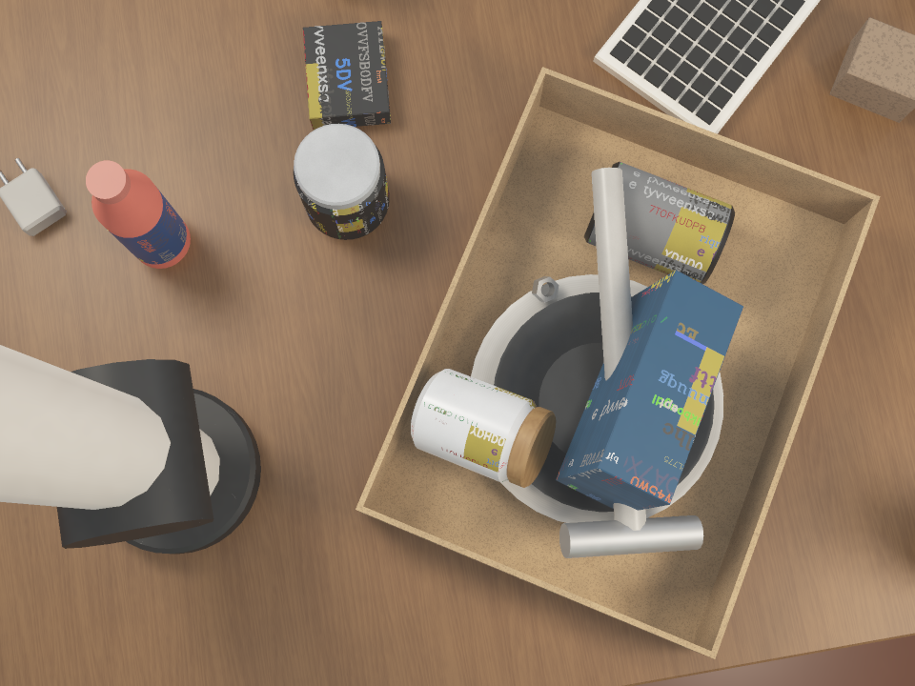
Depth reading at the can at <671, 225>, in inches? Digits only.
37.5
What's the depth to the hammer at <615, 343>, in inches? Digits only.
36.1
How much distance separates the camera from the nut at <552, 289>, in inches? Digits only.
38.9
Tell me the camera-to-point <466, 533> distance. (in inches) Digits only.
38.5
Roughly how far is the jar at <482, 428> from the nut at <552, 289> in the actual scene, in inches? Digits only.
6.2
